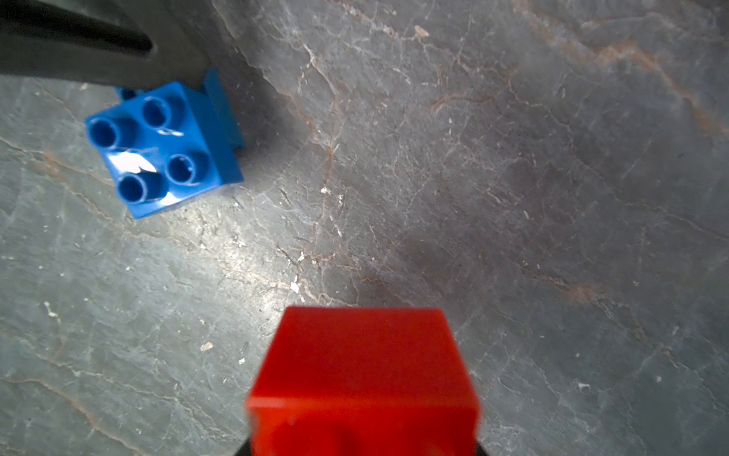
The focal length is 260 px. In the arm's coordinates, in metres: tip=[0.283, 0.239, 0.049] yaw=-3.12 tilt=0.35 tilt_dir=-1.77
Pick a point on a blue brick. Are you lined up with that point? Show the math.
Blue brick: pixel (160, 138)
Spot straight below the gripper: (354, 315)
Gap right in the picture ≈ -0.068 m
Gap up in the picture ≈ 0.076 m
Picture right, in the arm's axes = (cos(yaw), sin(yaw)) = (cos(-3.12), sin(-3.12)) = (-1.000, -0.022)
Picture up, in the arm's axes = (-sin(yaw), cos(yaw)) = (0.022, -1.000)
Move = gap right × picture right + gap up × picture up = -0.068 × (-1.000, -0.022) + 0.076 × (0.022, -1.000) = (0.070, -0.075) m
Goal = tip + move = (0.283, 0.239) + (0.070, -0.075) = (0.353, 0.164) m
Length of the move = √(0.070² + (-0.075)²) = 0.103 m
Lined up (within 0.02 m)? 0.103 ≥ 0.02, so no
